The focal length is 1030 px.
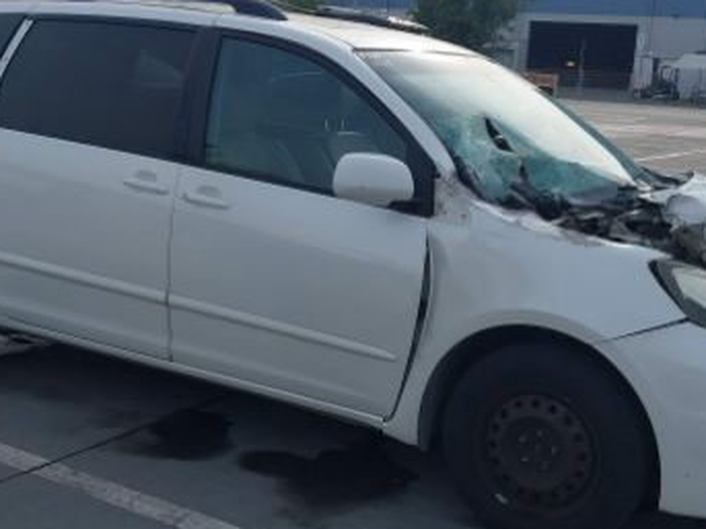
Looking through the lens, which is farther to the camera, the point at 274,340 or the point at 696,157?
the point at 696,157

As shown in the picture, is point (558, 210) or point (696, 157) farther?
point (696, 157)

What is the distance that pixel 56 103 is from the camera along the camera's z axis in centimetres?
475

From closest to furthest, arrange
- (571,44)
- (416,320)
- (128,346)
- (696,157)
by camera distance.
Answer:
(416,320)
(128,346)
(696,157)
(571,44)

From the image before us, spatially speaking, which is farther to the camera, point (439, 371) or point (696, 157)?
point (696, 157)

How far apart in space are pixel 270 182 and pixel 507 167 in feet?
3.08

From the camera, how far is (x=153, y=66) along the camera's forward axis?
452cm

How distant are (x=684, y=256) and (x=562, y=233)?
45 cm

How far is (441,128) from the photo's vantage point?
13.0 feet

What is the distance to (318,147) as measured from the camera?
13.4 ft

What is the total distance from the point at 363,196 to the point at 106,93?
1541 millimetres

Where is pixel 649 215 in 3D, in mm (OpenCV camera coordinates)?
(1151, -192, 3982)

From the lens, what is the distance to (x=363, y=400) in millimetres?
3984

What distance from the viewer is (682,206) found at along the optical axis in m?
4.15

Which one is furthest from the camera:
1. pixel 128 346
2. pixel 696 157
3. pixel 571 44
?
pixel 571 44

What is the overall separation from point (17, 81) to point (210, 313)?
1.61 m

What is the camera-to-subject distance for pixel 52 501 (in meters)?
3.93

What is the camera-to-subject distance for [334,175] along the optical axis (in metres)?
3.81

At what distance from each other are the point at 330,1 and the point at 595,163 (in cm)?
5221

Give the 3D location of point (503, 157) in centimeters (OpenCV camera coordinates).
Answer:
(60, -43, 409)

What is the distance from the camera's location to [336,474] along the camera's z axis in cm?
428

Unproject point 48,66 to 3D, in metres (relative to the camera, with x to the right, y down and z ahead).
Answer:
(-1.42, -0.93, 4.84)

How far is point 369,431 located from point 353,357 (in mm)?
932
